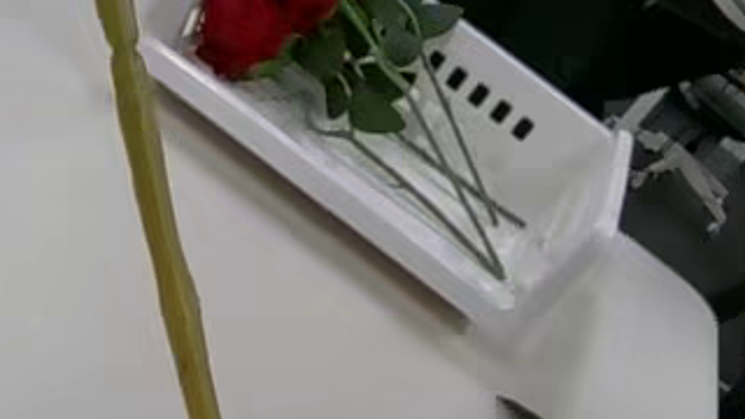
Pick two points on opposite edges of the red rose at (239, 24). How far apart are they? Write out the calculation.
Real size ≈ 7.2 cm
Edge pixels: (198, 53), (275, 1)
Size in the image = √((275 - 198)² + (53 - 1)²) = 93 px
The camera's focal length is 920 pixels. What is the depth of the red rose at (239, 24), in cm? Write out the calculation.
Distance = focal length · real size / size in the image = 920 · 7.2 / 93 = 71.2 cm
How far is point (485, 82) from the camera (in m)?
0.821
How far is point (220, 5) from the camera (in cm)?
69.2
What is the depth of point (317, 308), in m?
0.583
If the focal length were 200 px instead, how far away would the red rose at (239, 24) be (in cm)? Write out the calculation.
Distance = focal length · real size / size in the image = 200 · 7.2 / 93 = 15.5 cm
